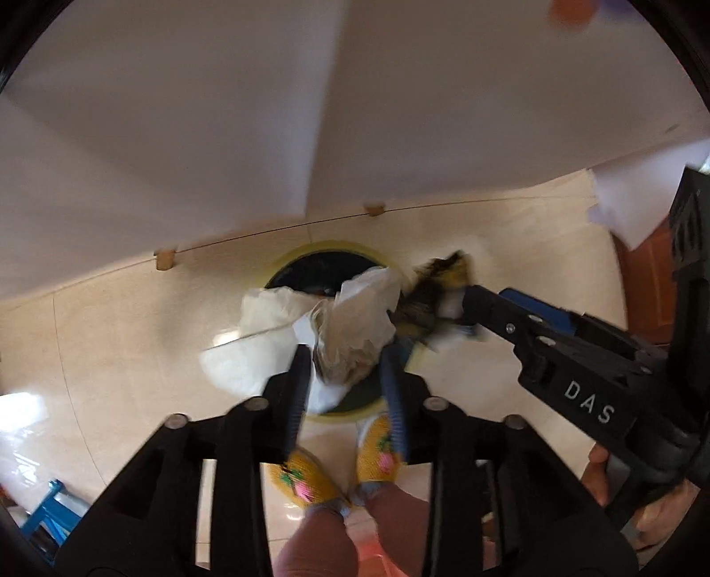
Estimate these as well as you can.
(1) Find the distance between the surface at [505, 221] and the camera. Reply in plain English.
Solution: That's 758mm.
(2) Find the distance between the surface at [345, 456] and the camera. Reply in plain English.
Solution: That's 601mm.
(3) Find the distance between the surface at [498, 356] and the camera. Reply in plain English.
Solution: That's 684mm.
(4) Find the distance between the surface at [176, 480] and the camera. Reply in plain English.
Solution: That's 42mm.
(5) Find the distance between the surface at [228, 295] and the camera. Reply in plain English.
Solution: That's 601mm.
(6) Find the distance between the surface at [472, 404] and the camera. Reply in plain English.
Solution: That's 651mm.
